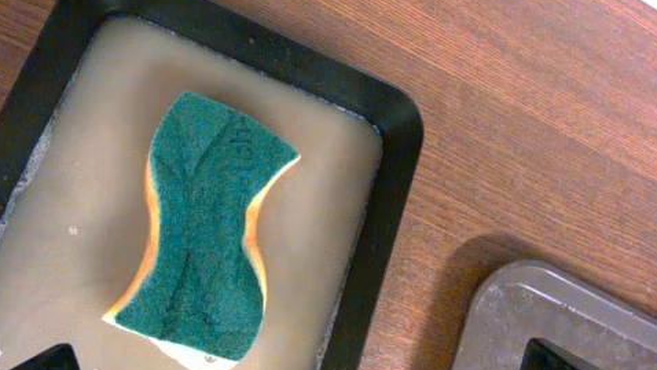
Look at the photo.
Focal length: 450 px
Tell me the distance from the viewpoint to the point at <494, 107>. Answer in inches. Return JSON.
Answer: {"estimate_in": 12.6}
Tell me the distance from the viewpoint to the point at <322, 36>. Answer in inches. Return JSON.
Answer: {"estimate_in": 11.3}
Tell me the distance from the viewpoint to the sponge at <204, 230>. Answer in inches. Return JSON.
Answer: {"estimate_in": 8.2}
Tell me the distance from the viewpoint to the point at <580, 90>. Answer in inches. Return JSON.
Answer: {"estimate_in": 13.8}
